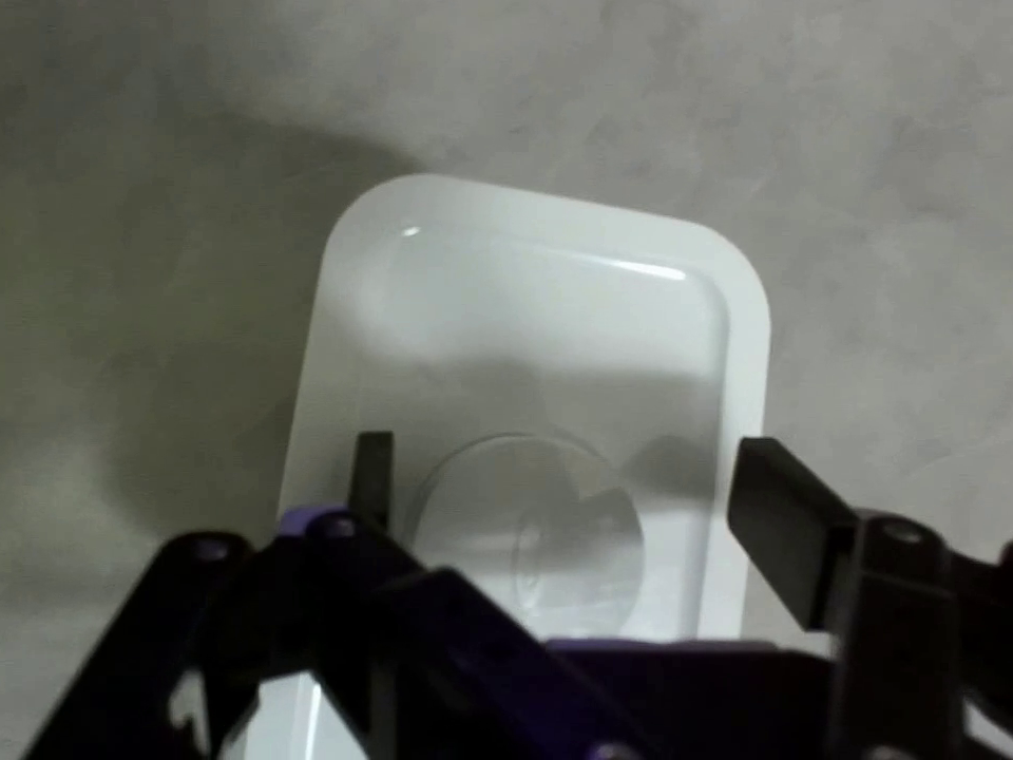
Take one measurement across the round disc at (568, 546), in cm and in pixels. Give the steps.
Actual span ≈ 5.3 cm
Endpoints: (443, 464), (638, 592)
Apparent span = sqrt((638 - 443)^2 + (592 - 464)^2) = 233 px
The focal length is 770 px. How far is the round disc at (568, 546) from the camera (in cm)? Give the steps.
Distance from the camera = focal length * actual span / apparent span = 770 * 5.3 / 233 = 17.5 cm
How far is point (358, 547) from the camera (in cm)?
11.5
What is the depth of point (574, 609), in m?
0.173
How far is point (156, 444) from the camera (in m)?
0.320
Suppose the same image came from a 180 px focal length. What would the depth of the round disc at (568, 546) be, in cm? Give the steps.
Distance from the camera = focal length * actual span / apparent span = 180 * 5.3 / 233 = 4.1 cm
